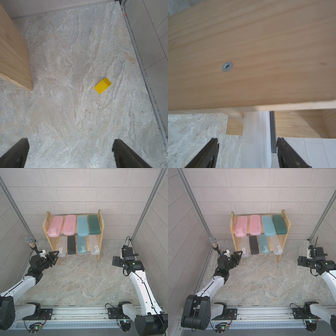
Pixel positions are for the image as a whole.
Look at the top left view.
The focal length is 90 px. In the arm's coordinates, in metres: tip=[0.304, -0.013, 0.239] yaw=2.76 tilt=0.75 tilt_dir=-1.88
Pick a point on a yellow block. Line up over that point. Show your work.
Yellow block: at (102, 85)
Going straight down, the gripper lands at: (75, 126)
Offset right in the image ~ 0.096 m
Offset up in the image ~ 0.121 m
Image right, in the arm's axes = (cos(yaw), sin(yaw)) = (cos(2.76), sin(2.76)) = (-0.928, 0.372)
Image up, in the arm's axes = (-sin(yaw), cos(yaw)) = (-0.372, -0.928)
Move = offset right * image right + offset up * image up = 0.096 * (-0.928, 0.372) + 0.121 * (-0.372, -0.928) = (-0.134, -0.077) m
Goal = tip + move = (0.304, -0.013) + (-0.134, -0.077) = (0.170, -0.090) m
Length of the move = sqrt((-0.134)**2 + (-0.077)**2) = 0.155 m
Lined up before moving (within 0.02 m)? 0.155 >= 0.02, so no
